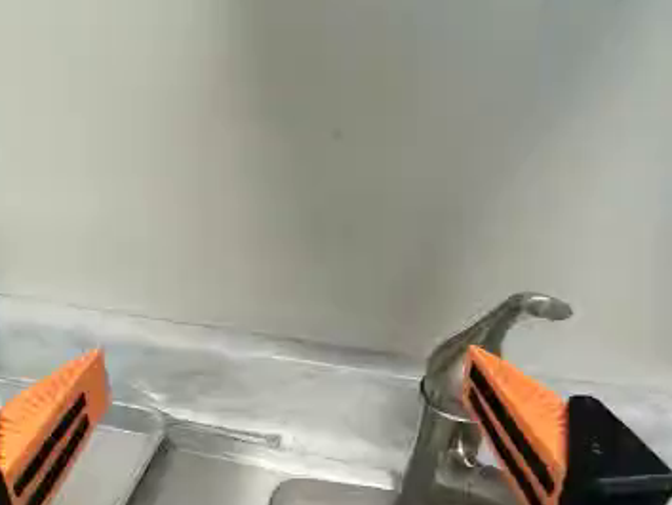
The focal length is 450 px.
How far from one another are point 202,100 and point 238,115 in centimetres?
3.1

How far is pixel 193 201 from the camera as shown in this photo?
1.260ft

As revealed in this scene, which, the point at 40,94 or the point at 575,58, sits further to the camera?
the point at 40,94

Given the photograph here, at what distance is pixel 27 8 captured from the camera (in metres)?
0.321

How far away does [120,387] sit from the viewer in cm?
46.1

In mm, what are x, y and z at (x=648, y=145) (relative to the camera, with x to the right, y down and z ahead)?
(208, -71, 327)

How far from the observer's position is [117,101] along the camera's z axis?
34.9 cm

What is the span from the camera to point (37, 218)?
41.0 centimetres

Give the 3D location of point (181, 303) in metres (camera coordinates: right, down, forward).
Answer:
(-0.156, 0.053, 0.439)

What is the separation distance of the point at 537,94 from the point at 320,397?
311mm

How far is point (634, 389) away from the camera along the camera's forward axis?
1.373ft

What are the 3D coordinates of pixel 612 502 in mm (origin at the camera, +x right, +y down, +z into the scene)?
(67, 61, 116)

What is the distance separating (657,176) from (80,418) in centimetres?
37.9

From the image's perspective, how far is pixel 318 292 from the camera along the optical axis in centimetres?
41.4

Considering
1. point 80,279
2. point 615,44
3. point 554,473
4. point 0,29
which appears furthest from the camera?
point 80,279

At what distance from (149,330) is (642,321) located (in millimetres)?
440

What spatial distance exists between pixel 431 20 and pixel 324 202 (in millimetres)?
149

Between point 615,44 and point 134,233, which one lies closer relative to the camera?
point 615,44

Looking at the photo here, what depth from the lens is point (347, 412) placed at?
1.443ft

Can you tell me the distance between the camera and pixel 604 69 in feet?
1.013

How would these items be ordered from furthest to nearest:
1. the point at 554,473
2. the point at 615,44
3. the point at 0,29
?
the point at 0,29
the point at 615,44
the point at 554,473

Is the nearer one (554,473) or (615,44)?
(554,473)

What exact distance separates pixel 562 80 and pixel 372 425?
32.8 centimetres
